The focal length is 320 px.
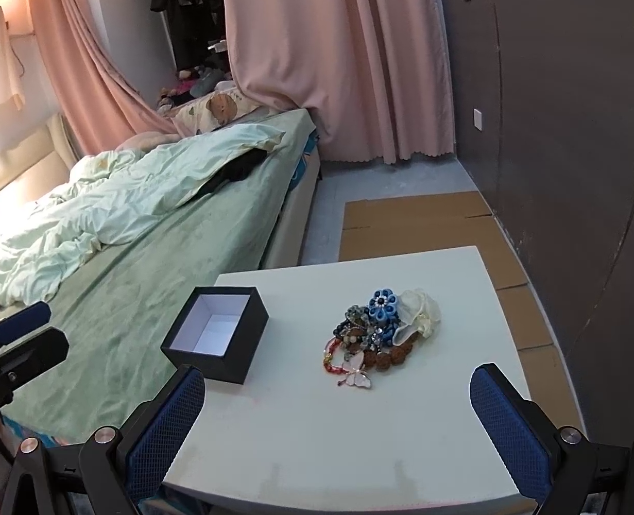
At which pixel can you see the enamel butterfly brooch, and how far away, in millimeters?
(356, 371), 330 millimeters

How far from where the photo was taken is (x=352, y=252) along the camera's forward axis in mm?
1248

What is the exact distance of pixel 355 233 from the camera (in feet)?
4.440

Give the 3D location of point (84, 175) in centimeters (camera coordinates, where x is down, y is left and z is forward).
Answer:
(-44.3, 121.8, 129.2)

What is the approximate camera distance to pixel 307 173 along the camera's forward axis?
1406 mm

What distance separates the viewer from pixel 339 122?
5.414ft

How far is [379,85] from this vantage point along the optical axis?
1.455 metres

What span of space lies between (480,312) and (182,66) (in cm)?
253.2

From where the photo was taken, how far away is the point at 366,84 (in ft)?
4.913

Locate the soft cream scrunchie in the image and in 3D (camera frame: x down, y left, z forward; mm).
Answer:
(422,311), at (62, -121, 349)

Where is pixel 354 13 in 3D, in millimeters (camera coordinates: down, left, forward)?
(-1240, -166, 1250)

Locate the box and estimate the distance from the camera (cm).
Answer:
[216,332], 44.0 cm

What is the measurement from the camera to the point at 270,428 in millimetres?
308

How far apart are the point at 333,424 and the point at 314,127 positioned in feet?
5.254

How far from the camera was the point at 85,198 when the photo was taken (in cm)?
108.3

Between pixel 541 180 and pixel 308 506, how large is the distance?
0.975m

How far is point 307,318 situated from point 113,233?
0.725 meters

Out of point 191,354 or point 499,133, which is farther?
point 499,133

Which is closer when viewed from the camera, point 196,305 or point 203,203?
point 196,305
